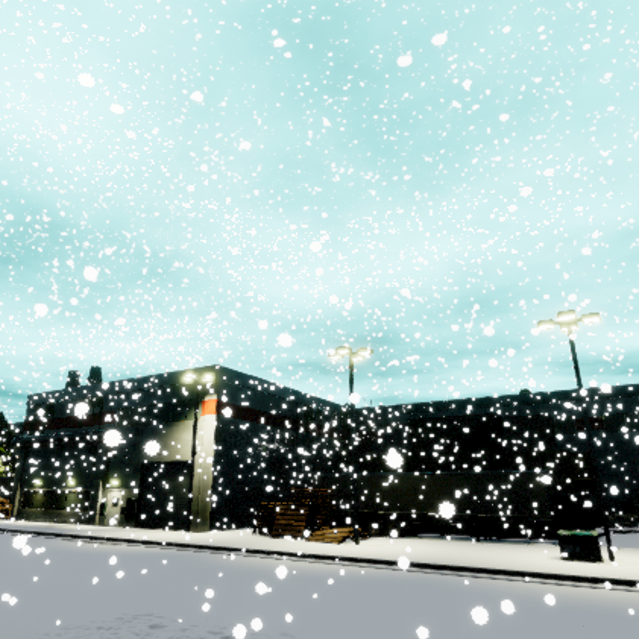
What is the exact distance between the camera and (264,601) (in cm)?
1246

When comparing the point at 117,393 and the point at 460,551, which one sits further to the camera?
the point at 117,393

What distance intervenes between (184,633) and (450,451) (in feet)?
94.9

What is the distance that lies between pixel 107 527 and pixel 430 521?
21839 mm

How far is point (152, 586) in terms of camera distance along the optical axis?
1410 cm

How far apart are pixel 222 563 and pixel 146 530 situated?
47.5 ft

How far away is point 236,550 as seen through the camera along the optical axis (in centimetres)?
2180

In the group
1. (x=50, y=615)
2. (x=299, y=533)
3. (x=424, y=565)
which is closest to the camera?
(x=50, y=615)

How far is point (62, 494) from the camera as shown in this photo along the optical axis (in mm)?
38174

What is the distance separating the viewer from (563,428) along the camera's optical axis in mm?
42572

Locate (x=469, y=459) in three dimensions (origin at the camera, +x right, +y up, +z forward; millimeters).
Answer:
(10553, -10157, 35050)

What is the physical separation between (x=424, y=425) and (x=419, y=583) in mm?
22091

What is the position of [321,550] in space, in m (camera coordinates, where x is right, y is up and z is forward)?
(0.00, -10.42, 21.44)

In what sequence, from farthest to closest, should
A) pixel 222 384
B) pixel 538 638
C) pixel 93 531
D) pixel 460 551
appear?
pixel 222 384 > pixel 93 531 > pixel 460 551 > pixel 538 638

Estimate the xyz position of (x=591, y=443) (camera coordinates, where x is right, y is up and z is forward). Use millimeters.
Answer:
(11093, -5258, 20620)

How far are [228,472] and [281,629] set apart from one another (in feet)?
79.1

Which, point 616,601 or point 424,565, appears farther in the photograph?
point 424,565

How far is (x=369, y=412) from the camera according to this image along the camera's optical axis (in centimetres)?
5093

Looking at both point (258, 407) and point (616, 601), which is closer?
point (616, 601)

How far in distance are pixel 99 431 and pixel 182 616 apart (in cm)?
2936

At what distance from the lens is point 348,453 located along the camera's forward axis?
49.9m

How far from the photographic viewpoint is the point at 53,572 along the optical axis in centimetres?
1608

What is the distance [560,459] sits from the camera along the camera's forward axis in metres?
32.5
